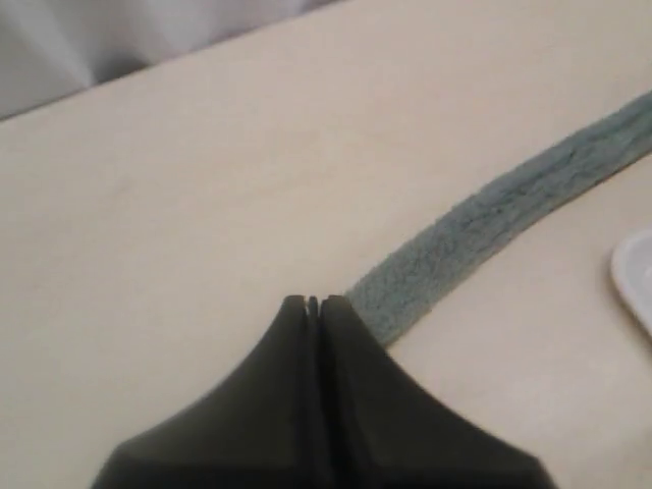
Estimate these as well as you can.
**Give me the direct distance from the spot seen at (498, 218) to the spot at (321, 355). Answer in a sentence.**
As the crow flies, the spot seen at (498, 218) to the spot at (321, 355) is 21.5 cm.

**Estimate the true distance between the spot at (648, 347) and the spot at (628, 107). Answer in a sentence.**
The actual distance between the spot at (648, 347) and the spot at (628, 107) is close to 16.0 cm.

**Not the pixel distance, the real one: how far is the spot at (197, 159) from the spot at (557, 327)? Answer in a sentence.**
The estimated distance from the spot at (557, 327) to the spot at (197, 159) is 25.4 cm.

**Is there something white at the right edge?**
Yes, partly in view.

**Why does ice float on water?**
Ice floats because it is less dense than liquid water.

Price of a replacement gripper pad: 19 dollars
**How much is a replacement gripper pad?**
19 dollars.

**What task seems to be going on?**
The gripper seems to be reaching for or handling the end of a strip of cloth.

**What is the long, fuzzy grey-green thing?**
It looks like a folded towel or a strip of soft cloth.

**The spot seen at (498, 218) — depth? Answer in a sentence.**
The camera's distance to the spot seen at (498, 218) comes out to 28.9 cm.

